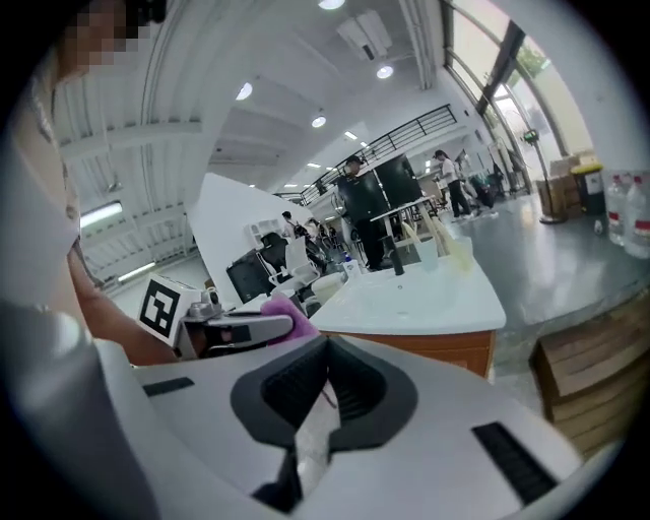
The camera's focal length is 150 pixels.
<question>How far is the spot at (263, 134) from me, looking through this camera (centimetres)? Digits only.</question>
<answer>512.8</answer>
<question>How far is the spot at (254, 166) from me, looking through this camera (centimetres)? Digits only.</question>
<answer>705.6</answer>
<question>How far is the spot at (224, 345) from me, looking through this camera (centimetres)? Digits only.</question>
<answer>14.4</answer>
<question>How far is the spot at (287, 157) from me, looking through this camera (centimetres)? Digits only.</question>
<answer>698.8</answer>
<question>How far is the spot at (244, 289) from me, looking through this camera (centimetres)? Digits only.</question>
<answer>239.7</answer>
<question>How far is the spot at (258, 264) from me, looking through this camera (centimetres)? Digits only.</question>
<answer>241.8</answer>
